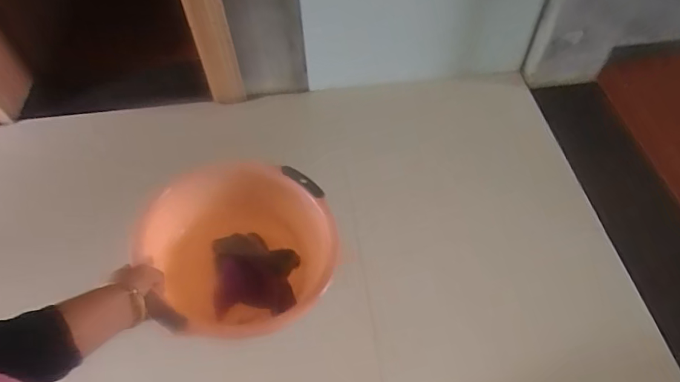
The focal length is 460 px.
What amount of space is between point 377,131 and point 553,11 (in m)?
0.879

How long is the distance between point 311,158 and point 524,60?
1046 mm

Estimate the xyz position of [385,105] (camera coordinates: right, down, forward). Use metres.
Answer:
(0.199, -0.378, 2.007)

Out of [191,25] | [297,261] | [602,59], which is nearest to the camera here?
[297,261]

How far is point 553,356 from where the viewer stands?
1.408 metres

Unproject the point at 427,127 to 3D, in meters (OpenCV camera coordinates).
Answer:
(0.399, -0.289, 2.079)

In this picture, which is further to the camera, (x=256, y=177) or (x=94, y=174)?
(x=94, y=174)

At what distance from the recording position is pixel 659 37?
2.151 meters

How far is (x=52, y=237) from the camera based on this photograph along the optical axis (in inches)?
82.17

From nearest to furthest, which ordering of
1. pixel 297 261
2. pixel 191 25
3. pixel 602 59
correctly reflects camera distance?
pixel 297 261
pixel 191 25
pixel 602 59

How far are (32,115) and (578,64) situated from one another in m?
2.303

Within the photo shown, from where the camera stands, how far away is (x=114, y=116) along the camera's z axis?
193.1cm

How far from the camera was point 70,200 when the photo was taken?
2.050 meters

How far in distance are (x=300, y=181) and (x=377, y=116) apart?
1.341m

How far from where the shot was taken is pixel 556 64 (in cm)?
194.2

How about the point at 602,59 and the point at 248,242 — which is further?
the point at 602,59

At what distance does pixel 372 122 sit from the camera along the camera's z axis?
204.9 cm

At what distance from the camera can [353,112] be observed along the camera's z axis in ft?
6.620

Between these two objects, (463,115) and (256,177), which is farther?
(463,115)

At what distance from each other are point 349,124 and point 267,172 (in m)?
1.329

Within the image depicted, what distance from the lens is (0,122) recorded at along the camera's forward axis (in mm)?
1850

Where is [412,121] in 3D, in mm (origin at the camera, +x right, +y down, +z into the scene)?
(330, -316, 2076)

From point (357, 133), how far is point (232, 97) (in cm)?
58.9
